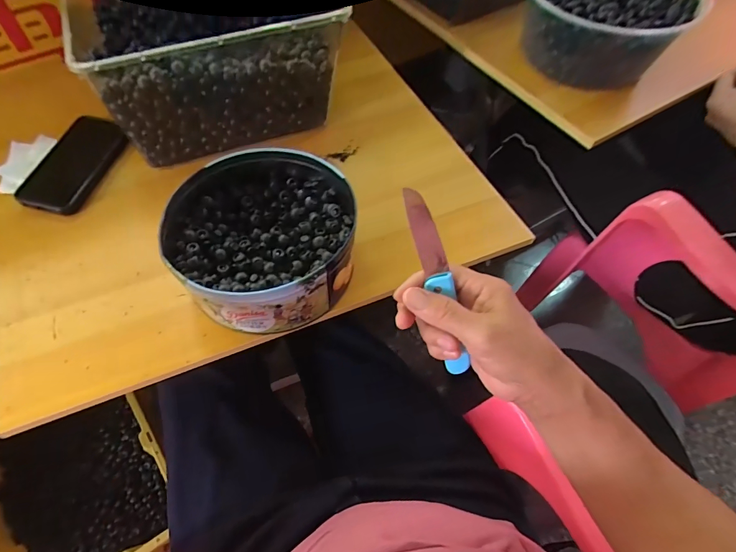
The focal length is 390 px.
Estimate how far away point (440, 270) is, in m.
0.300
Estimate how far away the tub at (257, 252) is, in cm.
42.1
